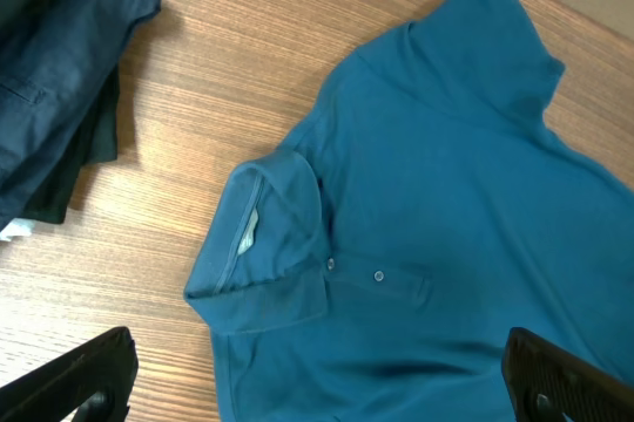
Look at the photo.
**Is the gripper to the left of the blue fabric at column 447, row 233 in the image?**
Yes

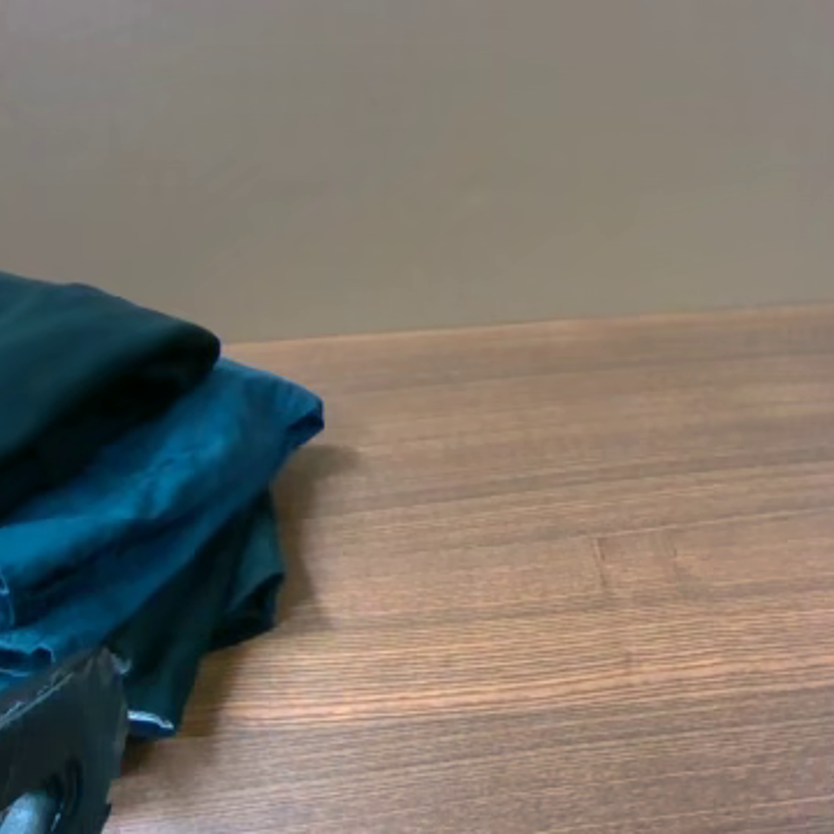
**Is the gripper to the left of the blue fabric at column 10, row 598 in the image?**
No

